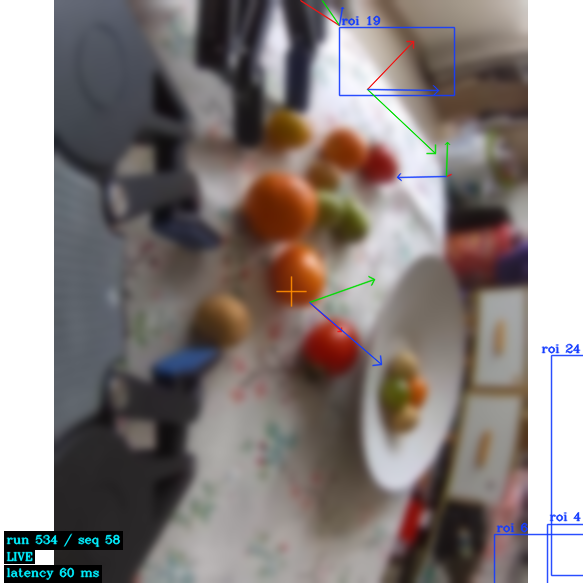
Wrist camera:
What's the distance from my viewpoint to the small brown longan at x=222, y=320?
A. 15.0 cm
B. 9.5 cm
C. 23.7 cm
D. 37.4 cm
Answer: A. 15.0 cm
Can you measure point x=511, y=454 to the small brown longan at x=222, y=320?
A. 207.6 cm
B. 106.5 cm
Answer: B. 106.5 cm
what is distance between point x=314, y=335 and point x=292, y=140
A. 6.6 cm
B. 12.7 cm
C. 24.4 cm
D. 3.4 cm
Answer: B. 12.7 cm
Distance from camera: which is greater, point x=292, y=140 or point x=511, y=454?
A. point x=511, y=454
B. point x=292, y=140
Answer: A. point x=511, y=454
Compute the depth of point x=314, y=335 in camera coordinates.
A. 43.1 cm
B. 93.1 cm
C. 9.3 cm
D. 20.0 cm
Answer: D. 20.0 cm
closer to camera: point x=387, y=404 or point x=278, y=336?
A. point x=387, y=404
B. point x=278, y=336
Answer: B. point x=278, y=336
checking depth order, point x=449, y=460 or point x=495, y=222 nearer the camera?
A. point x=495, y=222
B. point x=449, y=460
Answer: B. point x=449, y=460
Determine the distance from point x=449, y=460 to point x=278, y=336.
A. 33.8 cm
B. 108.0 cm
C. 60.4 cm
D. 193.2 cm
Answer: B. 108.0 cm
